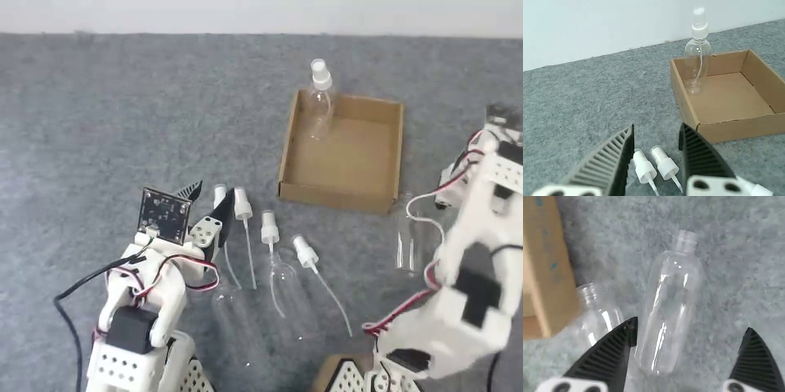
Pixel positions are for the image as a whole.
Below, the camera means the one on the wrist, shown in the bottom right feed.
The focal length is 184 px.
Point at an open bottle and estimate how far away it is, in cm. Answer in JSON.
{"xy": [670, 306], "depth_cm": 17.7}
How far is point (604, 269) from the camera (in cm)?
17.1
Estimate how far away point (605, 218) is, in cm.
16.1
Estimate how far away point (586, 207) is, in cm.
15.9
